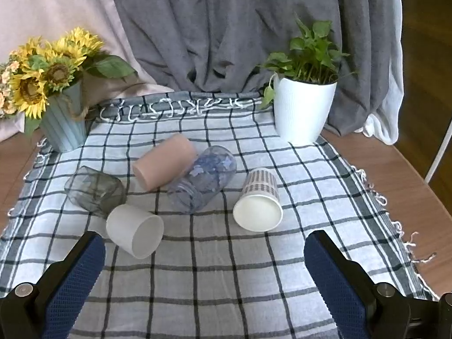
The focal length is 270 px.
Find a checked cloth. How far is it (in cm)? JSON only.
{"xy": [225, 303], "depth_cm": 30.8}
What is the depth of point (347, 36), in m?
0.50
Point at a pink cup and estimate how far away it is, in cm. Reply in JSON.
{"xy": [169, 159], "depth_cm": 46.6}
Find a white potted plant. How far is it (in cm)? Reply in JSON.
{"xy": [305, 76], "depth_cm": 52.2}
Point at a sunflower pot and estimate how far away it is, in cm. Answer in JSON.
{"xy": [65, 127], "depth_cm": 54.4}
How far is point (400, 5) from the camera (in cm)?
41.0
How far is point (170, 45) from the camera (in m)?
0.59
